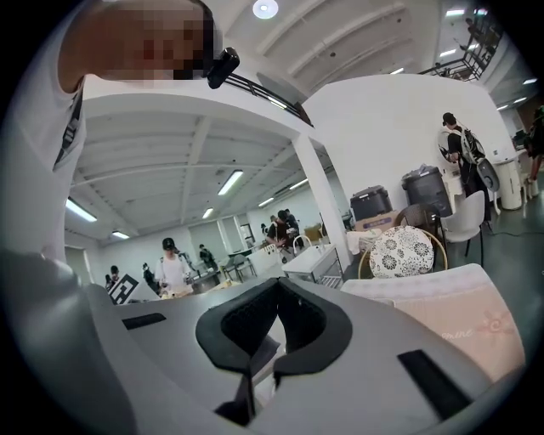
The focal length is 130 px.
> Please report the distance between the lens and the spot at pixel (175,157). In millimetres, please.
around 1566 mm
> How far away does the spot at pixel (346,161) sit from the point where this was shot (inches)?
around 86.2 in
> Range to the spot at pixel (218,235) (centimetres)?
around 492.7 cm
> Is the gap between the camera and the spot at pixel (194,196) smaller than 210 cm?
no
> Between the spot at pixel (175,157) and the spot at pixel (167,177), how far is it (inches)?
around 25.4 in
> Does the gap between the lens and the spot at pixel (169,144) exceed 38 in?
yes
